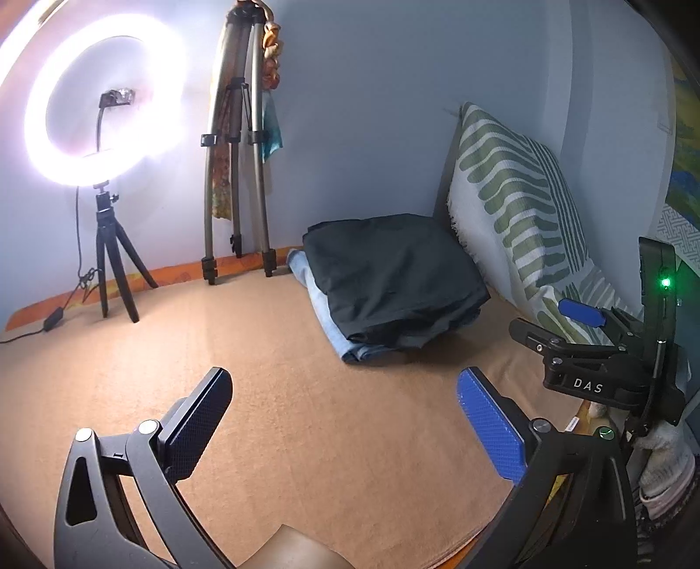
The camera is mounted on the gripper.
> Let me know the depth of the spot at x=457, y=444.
approximately 23.0 cm
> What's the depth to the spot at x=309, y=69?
approximately 35.0 cm
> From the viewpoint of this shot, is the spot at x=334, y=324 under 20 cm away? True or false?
false
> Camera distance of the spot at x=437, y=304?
approximately 33.6 cm
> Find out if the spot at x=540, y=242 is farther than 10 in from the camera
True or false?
true
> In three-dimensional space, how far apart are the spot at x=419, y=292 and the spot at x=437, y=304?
approximately 3.2 cm
